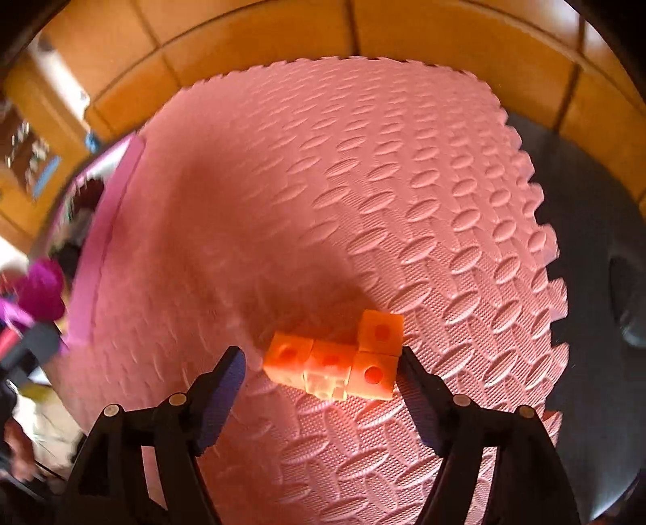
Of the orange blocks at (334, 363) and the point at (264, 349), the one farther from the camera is the point at (264, 349).
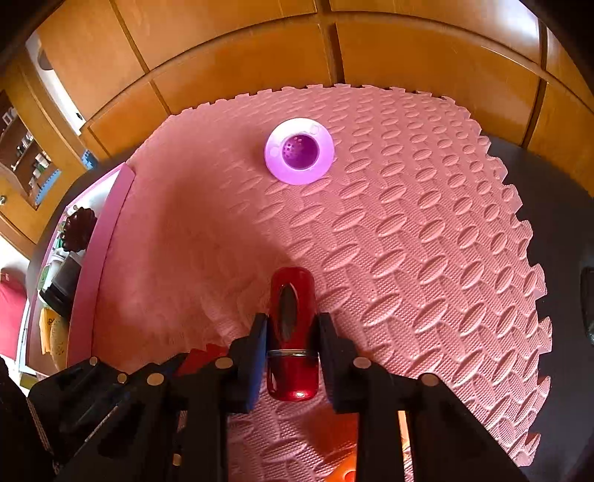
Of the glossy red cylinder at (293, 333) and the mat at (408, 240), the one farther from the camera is the mat.
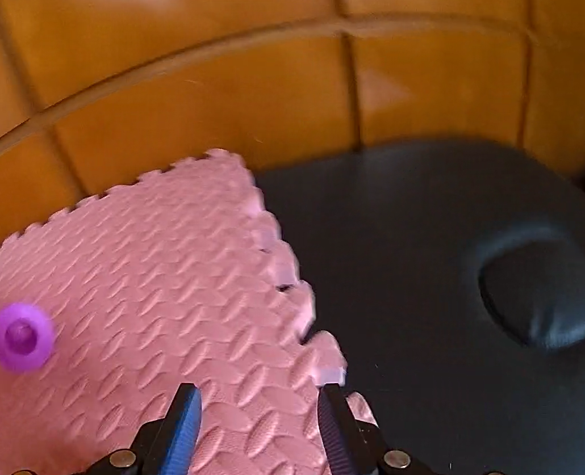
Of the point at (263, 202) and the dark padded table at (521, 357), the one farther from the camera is the point at (263, 202).
